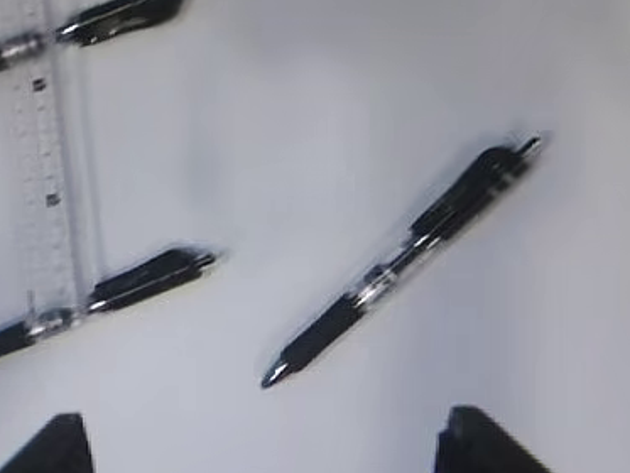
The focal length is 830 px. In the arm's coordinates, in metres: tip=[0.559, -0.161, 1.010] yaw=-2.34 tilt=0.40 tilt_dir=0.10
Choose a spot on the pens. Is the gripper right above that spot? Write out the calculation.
Pens: pixel (397, 260)
Going straight down, the gripper lands at: (412, 236)
Error right in the picture ≈ -0.005 m
Error up in the picture ≈ -0.011 m
Picture right, in the arm's axes = (cos(yaw), sin(yaw)) = (cos(-2.34), sin(-2.34)) = (-0.696, -0.718)
Picture up, in the arm's axes = (-sin(yaw), cos(yaw)) = (0.718, -0.696)
Move = error right × picture right + error up × picture up = -0.005 × (-0.696, -0.718) + (-0.011) × (0.718, -0.696) = (-0.004, 0.011) m
Goal = tip + move = (0.559, -0.161) + (-0.004, 0.011) = (0.555, -0.150) m
Length of the move = √((-0.004)² + 0.011²) = 0.012 m
Lined up (within 0.02 m)? 0.012 < 0.02, so yes
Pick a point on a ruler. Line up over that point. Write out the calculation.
Ruler: pixel (44, 142)
Going straight down, the gripper lands at: (412, 236)
Error right in the picture ≈ -0.164 m
Error up in the picture ≈ 0.034 m
Picture right, in the arm's axes = (cos(yaw), sin(yaw)) = (cos(-2.34), sin(-2.34)) = (-0.696, -0.718)
Picture up, in the arm's axes = (-sin(yaw), cos(yaw)) = (0.718, -0.696)
Move = error right × picture right + error up × picture up = -0.164 × (-0.696, -0.718) + 0.034 × (0.718, -0.696) = (0.139, 0.094) m
Goal = tip + move = (0.559, -0.161) + (0.139, 0.094) = (0.698, -0.067) m
Length of the move = √(0.139² + 0.094²) = 0.168 m
Lined up before the move (within 0.02 m)? 0.168 ≥ 0.02, so no
